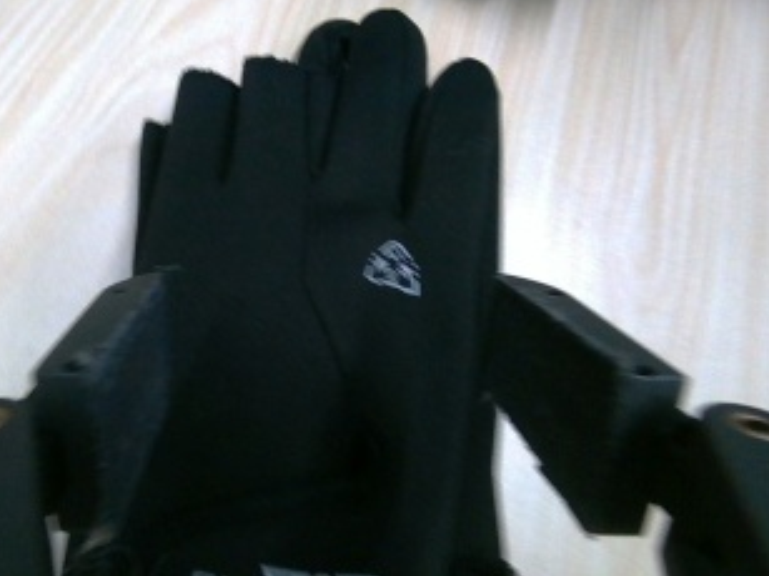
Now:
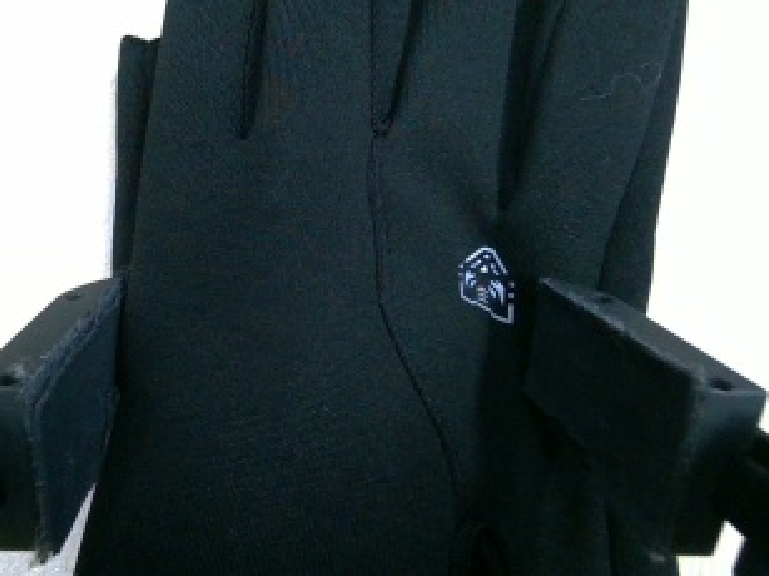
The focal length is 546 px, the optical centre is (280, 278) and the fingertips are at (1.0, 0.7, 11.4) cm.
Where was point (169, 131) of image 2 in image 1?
[172, 175]
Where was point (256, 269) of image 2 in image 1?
[225, 263]
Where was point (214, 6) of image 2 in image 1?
[205, 104]
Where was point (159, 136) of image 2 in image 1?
[163, 181]
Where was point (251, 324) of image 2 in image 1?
[218, 297]
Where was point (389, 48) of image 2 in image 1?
[318, 129]
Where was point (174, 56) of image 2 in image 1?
[178, 132]
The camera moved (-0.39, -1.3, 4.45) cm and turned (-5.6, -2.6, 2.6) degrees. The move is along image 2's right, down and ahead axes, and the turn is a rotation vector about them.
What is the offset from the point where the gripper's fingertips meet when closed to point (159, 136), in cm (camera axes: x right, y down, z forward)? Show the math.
Match in image 1: (163, 181)
Lens distortion: small
Corrected for the turn = (163, 181) rotated by (5.6, 2.6, -2.6) degrees = (181, 131)
Disparity in x = 181 - 159 = 22 px
Pixels from centre = 181 - 280 = -99 px
Depth = (focal length * move right - pixels from centre * move ahead) / disparity = (546 * (-0.39) - (-99) * 4.45) / 22 = (-212.94 - (-440.55)) / 22 = 227.61 / 22 = 10.3 cm
Right of the camera = (x - centre x) * depth / focal length = (159 - 280) * 10.3 / 546 = -2.3 cm
Down from the camera = (y - centre y) * depth / focal length = (136 - 278) * 10.3 / 546 = -2.7 cm
Offset = (right, down, depth) - fingertips = (-2.3, -2.7, 10.3) - (1.0, 0.7, 11.4) = (-3.3, -3.4, -1.1) cm
If I closed now, would that point be between the fingertips? no
